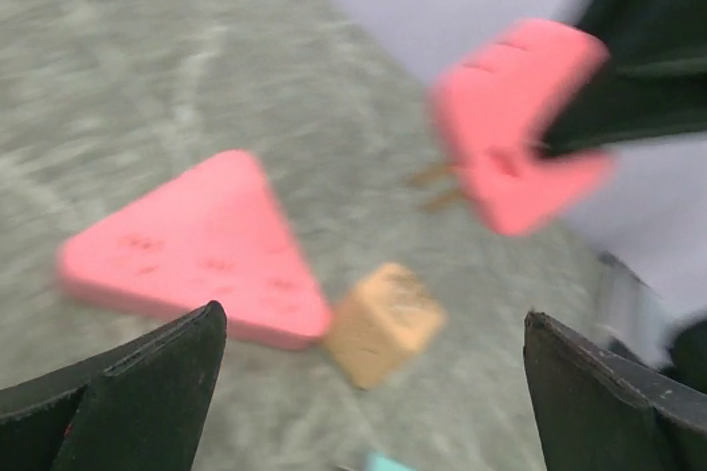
1. Scanning this photo from top to bottom, which of the pink block near (210, 235) or the tan socket cube near (387, 320) do you reach last?
the tan socket cube
2. If the tan socket cube near (387, 320) were turned to face toward the pink block near (210, 235), which way would it face in the image, left or right?
left
3. Should a person facing the camera turn left to look at the pink block near (210, 235)?
no
